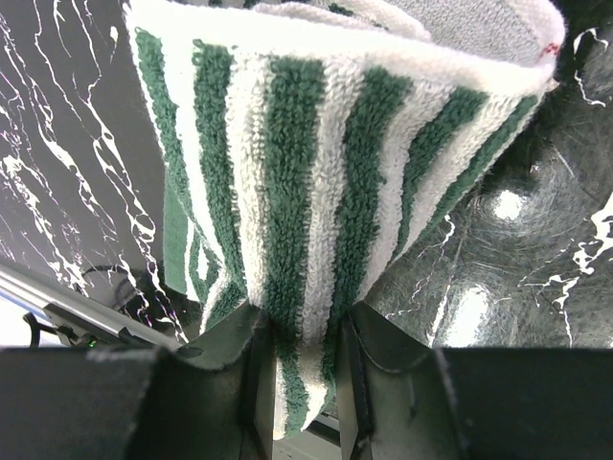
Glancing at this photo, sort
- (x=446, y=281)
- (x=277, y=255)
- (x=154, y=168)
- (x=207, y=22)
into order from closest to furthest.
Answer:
(x=207, y=22) < (x=277, y=255) < (x=446, y=281) < (x=154, y=168)

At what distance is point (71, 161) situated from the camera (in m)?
0.26

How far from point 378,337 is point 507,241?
0.09 metres

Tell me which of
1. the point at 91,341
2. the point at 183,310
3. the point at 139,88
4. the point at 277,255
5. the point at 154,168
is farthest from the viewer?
the point at 91,341

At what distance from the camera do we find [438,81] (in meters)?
0.07

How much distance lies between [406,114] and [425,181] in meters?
0.02

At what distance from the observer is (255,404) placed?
76 mm

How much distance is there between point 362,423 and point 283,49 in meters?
0.07

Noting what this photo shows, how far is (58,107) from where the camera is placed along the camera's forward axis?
23.5 cm

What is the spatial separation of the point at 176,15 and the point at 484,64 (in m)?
0.06

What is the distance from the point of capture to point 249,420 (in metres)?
0.07

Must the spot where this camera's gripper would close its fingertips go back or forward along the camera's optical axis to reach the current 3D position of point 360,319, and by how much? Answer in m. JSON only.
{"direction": "back", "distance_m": 0.053}

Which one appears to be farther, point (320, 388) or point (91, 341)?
point (91, 341)

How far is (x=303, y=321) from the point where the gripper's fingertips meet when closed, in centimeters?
4.3

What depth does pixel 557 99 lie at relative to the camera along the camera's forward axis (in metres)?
0.12

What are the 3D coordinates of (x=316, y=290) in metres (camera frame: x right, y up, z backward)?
(0.002, -0.015, -0.100)

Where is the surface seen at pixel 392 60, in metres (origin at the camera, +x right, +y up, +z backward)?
(0.015, 0.031, -0.066)

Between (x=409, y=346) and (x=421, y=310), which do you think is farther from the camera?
(x=421, y=310)

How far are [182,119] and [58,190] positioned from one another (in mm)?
274

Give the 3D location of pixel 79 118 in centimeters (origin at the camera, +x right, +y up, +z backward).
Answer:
(-14.3, 7.2, -23.1)

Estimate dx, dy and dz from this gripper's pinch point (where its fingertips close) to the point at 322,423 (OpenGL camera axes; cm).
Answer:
(1.2, -14.1, -16.8)

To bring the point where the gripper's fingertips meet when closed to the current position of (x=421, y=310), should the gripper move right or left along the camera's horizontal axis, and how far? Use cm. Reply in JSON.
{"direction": "right", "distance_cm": 5.8}

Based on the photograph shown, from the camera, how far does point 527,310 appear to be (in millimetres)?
162

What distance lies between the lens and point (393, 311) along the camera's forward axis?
199 millimetres

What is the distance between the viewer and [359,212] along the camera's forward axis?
8.6 cm

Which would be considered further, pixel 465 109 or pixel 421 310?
pixel 421 310
